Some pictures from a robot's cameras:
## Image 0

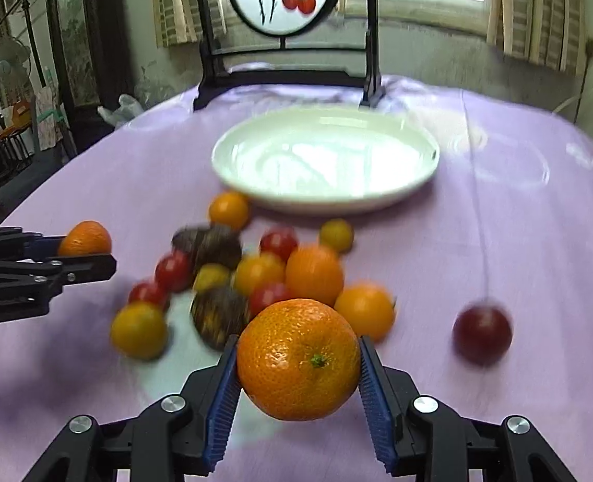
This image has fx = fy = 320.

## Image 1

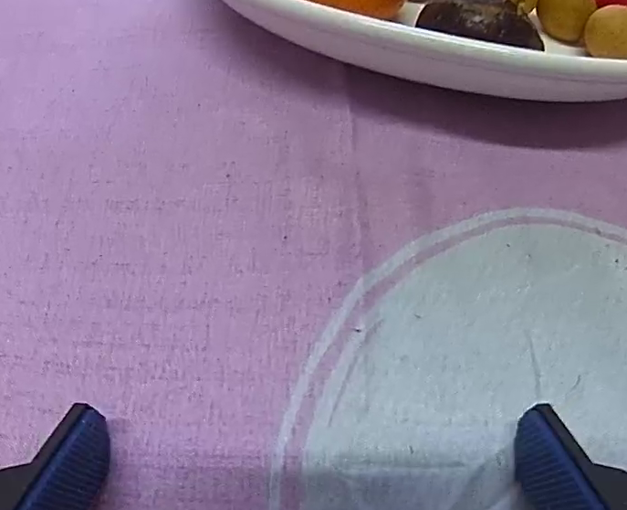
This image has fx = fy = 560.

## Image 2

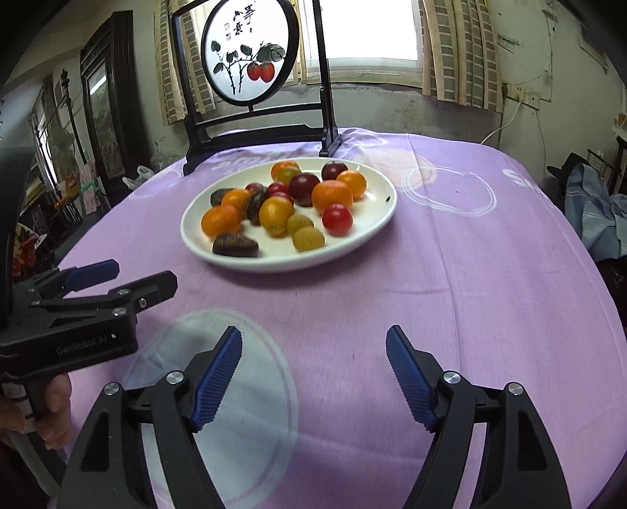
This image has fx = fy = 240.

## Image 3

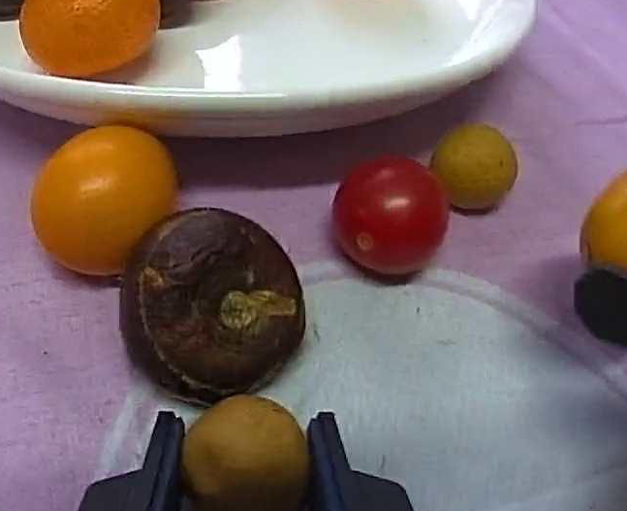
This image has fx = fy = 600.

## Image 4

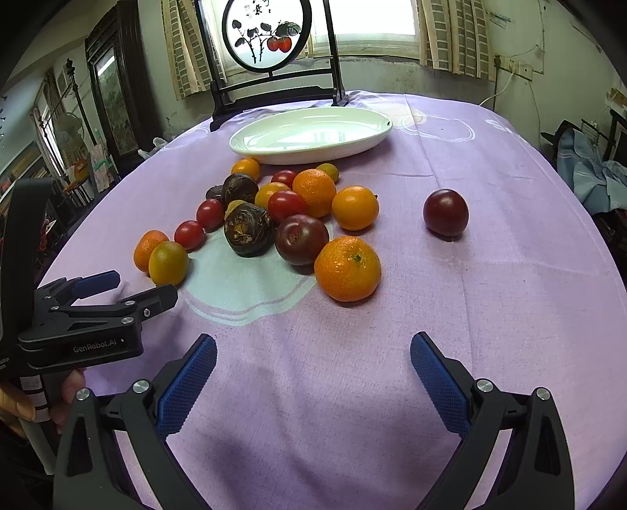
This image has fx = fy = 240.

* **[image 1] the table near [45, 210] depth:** 6.0 inches
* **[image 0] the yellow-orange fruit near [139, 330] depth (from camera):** 7.4 inches
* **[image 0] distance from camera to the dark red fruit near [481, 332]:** 6.3 inches
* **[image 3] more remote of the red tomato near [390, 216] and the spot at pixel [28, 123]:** The spot at pixel [28, 123]
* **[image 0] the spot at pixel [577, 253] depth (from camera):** 8.9 inches
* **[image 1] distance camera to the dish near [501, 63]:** 5.6 inches
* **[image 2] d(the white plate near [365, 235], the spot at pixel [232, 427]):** 6.9 inches
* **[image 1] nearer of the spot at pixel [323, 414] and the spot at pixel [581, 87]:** The spot at pixel [323, 414]
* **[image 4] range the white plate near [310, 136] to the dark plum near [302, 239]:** 11.1 inches
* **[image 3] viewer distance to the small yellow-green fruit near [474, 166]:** 6.6 inches
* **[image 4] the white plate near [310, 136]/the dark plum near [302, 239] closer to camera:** The dark plum
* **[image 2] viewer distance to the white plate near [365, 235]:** 7.6 inches
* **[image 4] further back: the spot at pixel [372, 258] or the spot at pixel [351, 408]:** The spot at pixel [372, 258]
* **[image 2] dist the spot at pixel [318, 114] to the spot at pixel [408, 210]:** 36.5 inches
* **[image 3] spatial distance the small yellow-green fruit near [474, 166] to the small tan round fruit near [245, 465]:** 4.3 inches
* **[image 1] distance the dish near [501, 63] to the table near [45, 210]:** 5.4 inches
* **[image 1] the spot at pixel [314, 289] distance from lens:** 5.5 inches
